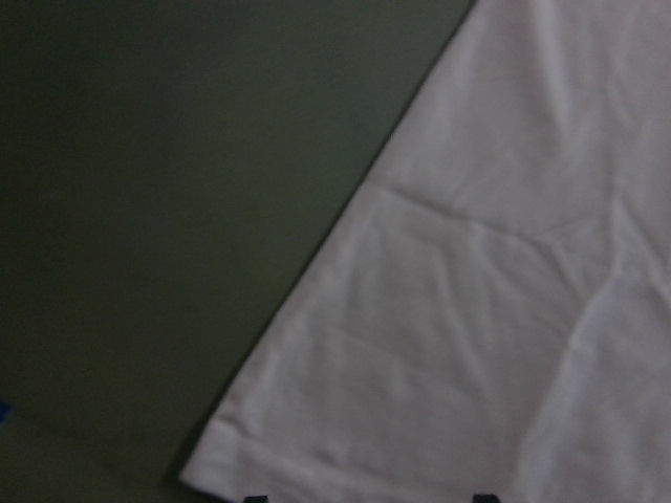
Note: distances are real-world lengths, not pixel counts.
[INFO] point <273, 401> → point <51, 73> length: 0.149 meters
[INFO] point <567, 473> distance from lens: 0.193 meters
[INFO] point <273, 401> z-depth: 0.181 meters
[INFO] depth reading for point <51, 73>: 0.183 meters
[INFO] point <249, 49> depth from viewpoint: 0.195 meters
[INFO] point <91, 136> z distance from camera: 0.183 meters
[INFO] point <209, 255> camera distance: 0.185 meters
